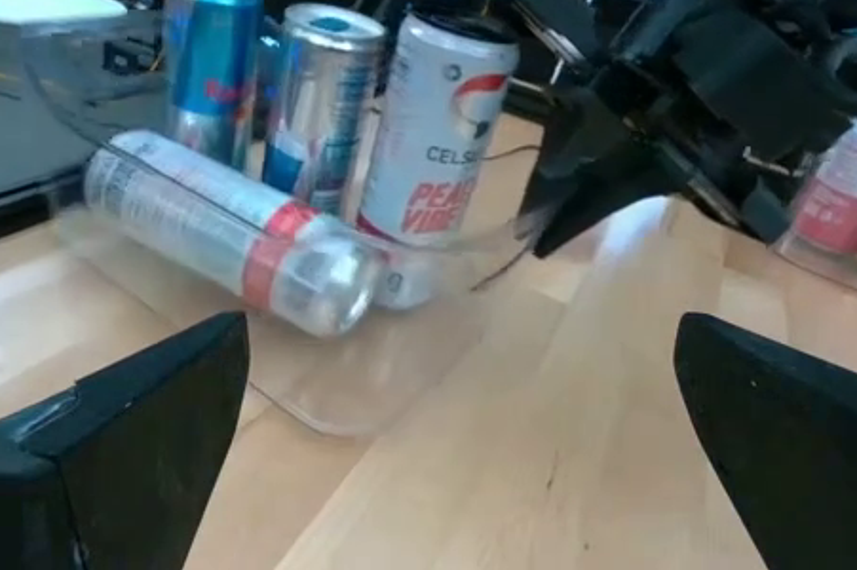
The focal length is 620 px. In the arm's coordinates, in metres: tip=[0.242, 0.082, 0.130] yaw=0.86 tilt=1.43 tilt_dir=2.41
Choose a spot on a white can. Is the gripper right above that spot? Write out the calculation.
White can: at (434, 124)
Spot straight below the gripper: below the image
Error right in the image ≈ 0.013 m
Error up in the image ≈ 0.199 m
Image right, in the arm's axes = (cos(yaw), sin(yaw)) = (cos(0.86), sin(0.86)) = (0.652, 0.758)
Image up, in the arm's axes = (-sin(yaw), cos(yaw)) = (-0.758, 0.652)
Move = error right · image right + error up · image up = 0.013 · (0.652, 0.758) + 0.199 · (-0.758, 0.652) = (-0.142, 0.140) m
Goal = tip + move = (0.242, 0.082) + (-0.142, 0.140) = (0.100, 0.222) m
Length of the move = √((-0.142)² + 0.140²) = 0.199 m
Lined up (within 0.02 m)? 0.199 ≥ 0.02, so no
